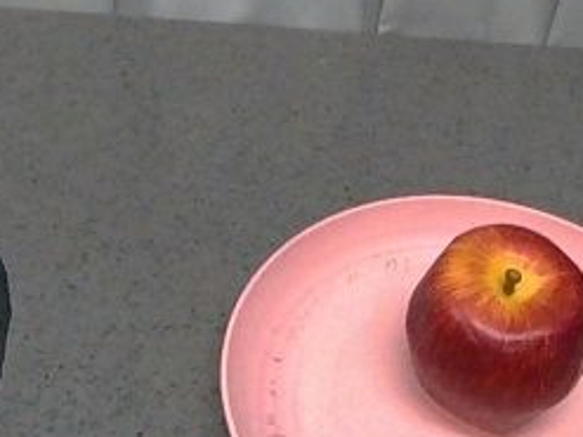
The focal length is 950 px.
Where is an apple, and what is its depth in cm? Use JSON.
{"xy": [501, 308], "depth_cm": 38.4}
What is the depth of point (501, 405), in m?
0.383
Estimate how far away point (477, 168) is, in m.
0.583
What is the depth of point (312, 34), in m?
0.711
